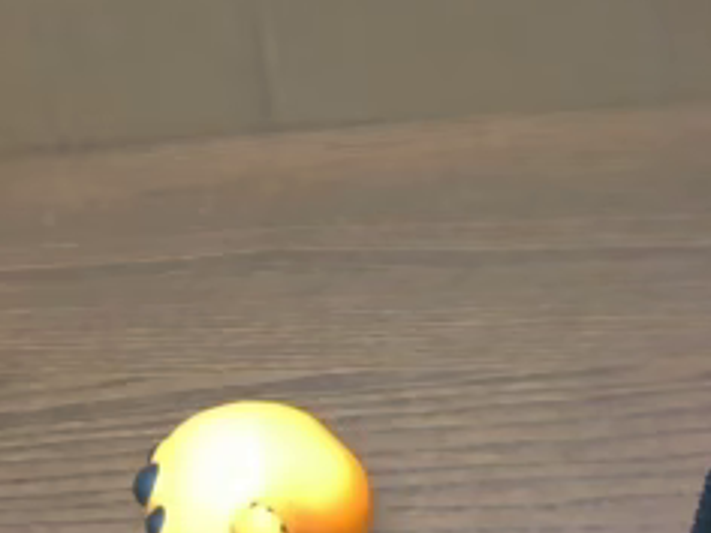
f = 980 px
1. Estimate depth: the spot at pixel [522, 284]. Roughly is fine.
Around 46 cm.
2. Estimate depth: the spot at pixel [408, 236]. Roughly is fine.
Around 51 cm.
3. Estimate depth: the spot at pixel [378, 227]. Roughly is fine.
Around 52 cm.
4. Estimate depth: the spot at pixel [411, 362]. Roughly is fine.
Around 42 cm.
